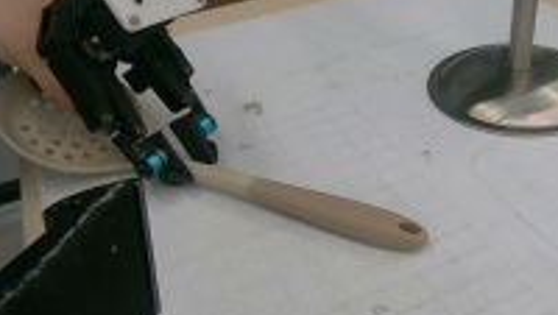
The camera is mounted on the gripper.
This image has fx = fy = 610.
[request] What's the depth to the spoon at column 316, row 210?
[reply] 37.1cm
[request] What distance is there between the spot at column 336, row 15 and the spoon at column 316, row 210?
[reply] 33.3cm
[request] Given the spot at column 336, row 15 and the spot at column 489, row 121, return the one closer to the camera.
[reply] The spot at column 489, row 121
[request] camera to the spot at column 500, row 269 distance pls
[reply] 32.8cm
[request] Would the spot at column 65, row 12 be more than 18cm from the camera in this shot? Return a boolean.
[reply] True
